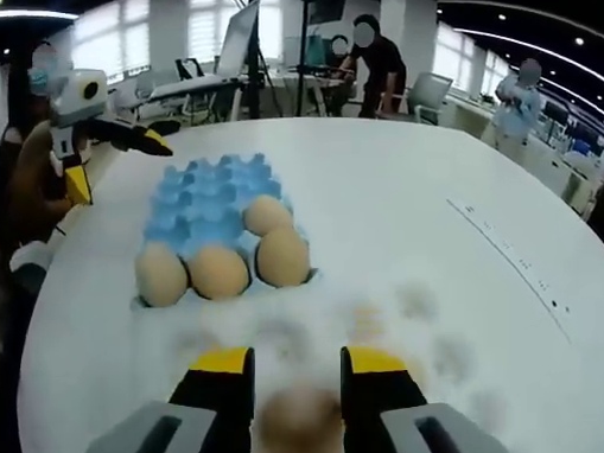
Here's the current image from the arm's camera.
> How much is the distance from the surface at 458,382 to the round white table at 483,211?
11.9 inches
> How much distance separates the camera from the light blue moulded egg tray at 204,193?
9.9 inches
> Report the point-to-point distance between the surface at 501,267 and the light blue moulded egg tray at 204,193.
14.2 inches
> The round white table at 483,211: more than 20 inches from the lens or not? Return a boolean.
false
